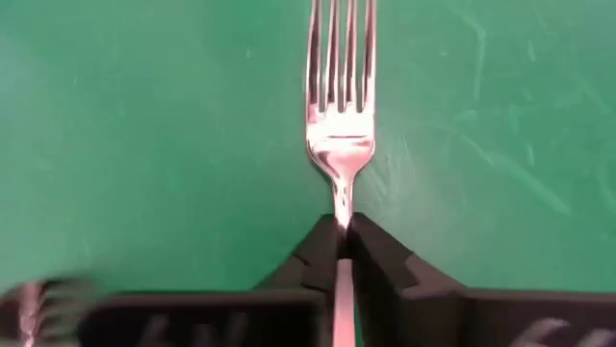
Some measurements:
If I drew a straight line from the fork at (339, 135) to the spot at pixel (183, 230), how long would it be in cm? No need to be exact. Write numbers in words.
Six centimetres.

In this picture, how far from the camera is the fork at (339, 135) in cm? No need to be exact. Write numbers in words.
Eleven centimetres.

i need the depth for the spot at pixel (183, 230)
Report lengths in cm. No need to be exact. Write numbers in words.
Eleven centimetres.

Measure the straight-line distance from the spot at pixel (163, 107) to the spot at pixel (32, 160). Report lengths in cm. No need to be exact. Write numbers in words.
Five centimetres.

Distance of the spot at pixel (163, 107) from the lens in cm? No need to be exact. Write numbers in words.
Twelve centimetres.

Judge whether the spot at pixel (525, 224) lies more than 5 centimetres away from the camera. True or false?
True.

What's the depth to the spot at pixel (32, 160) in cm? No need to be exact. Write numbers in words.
Twelve centimetres.

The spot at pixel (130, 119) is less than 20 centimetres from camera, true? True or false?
True.

